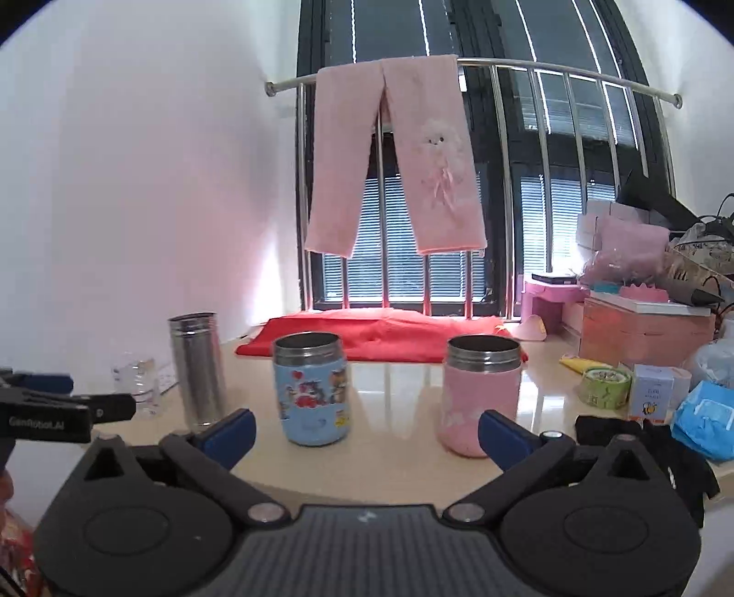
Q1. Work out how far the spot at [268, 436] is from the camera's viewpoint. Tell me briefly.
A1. The spot at [268, 436] lies at roughly 39.5 centimetres from the camera.

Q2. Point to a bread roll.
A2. No bread roll in view, so I can't say.

